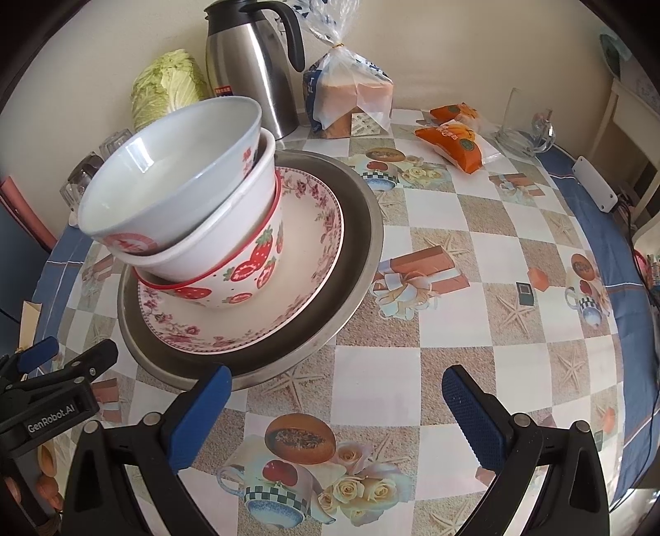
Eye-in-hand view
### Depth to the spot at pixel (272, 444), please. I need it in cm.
15.9 cm.

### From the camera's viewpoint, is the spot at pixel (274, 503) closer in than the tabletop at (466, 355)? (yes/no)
Yes.

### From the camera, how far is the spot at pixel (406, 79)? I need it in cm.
33.4 cm.

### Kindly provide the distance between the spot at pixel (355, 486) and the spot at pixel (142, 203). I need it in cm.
23.5 cm.

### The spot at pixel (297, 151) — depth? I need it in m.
0.223 m.

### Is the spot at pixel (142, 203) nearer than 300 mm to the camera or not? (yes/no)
Yes.

